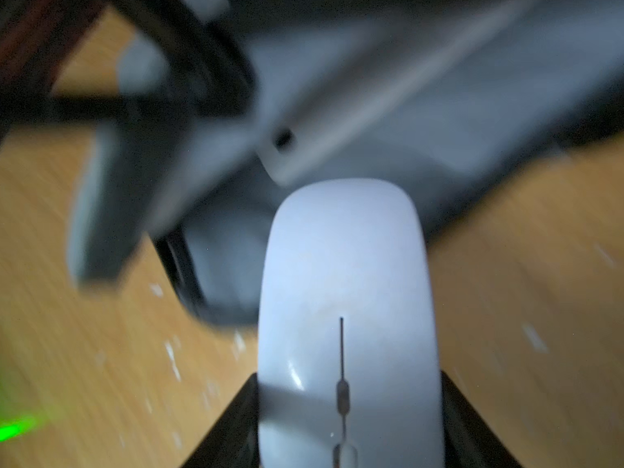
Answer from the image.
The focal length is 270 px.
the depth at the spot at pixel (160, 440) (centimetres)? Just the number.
20.5
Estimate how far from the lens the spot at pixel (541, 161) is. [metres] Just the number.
0.152
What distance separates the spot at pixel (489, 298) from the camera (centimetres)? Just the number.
14.9
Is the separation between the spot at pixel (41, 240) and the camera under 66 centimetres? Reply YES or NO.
YES
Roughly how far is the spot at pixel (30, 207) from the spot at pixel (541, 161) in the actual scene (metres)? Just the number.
0.479
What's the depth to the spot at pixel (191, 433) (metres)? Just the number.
0.198
